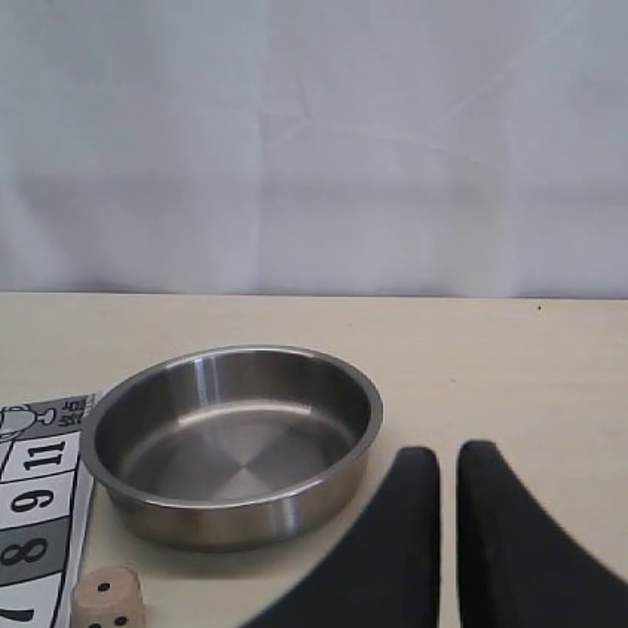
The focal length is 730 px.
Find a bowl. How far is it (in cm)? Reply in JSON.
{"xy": [227, 521], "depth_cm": 38.7}
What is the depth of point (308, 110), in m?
0.64
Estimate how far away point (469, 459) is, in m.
0.11
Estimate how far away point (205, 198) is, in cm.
68.5
